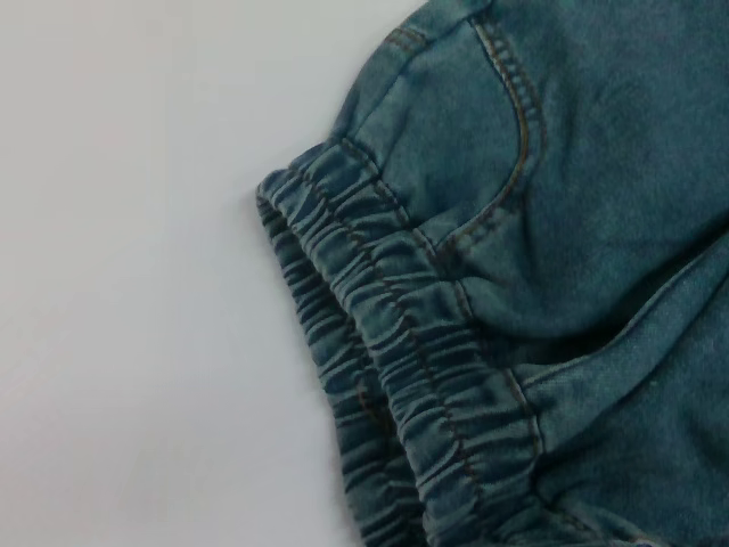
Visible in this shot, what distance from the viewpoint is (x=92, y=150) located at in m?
0.32

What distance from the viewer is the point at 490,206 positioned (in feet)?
0.92

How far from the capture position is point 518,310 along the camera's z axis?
0.26 metres

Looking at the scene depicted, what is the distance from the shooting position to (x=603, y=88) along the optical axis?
0.952ft

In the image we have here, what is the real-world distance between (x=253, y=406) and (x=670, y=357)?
0.514 feet

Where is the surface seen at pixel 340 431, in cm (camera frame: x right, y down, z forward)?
(-0.7, 5.9, 26.6)

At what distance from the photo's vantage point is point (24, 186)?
1.055ft

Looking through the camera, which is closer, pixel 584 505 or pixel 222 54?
pixel 584 505

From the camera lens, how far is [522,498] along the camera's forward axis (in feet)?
0.81

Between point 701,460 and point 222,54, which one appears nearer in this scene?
point 701,460

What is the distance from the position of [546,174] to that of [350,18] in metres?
0.12

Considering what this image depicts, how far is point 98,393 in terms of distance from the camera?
286mm

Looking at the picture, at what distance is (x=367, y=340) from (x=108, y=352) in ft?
0.37

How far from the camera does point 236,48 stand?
33.0cm

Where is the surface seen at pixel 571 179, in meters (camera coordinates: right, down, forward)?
(0.086, -0.039, 0.281)

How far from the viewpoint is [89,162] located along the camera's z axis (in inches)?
12.64

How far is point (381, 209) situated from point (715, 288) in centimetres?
12.7

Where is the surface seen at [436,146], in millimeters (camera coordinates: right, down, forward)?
(33, -54, 288)

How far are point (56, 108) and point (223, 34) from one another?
0.09m

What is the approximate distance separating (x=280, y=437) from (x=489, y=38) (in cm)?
18.8
